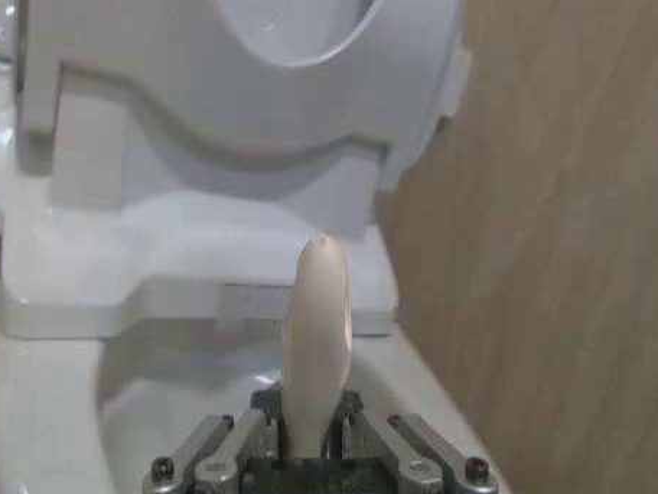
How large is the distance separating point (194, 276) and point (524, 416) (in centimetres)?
54.8

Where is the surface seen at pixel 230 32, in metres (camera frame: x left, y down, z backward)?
(0.079, -0.127, -0.366)

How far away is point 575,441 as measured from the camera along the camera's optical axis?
0.67 m

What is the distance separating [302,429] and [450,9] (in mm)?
398

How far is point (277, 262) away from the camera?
18.05 inches

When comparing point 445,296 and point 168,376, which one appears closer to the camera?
point 168,376

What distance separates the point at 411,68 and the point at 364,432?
363 millimetres

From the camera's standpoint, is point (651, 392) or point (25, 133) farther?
point (651, 392)

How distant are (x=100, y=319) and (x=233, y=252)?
129 millimetres

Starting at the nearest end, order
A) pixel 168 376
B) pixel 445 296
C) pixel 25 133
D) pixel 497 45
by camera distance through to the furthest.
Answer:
pixel 25 133, pixel 168 376, pixel 497 45, pixel 445 296

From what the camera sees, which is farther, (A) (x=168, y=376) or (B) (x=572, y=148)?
(B) (x=572, y=148)

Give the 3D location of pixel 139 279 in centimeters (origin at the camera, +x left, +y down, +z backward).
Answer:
(15.6, 2.0, -37.2)

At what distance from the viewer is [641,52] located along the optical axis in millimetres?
621

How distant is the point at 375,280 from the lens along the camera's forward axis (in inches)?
19.92

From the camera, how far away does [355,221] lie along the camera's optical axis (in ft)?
1.71

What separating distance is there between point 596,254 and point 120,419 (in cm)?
60.4

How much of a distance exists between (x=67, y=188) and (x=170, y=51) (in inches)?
4.59

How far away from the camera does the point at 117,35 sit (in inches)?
13.10

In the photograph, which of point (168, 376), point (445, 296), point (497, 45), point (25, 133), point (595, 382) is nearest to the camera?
point (25, 133)

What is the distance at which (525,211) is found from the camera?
734 mm

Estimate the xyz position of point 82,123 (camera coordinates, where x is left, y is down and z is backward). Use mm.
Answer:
(192, -72, -350)

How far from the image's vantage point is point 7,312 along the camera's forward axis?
317 mm

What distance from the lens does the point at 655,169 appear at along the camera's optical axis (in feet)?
1.98
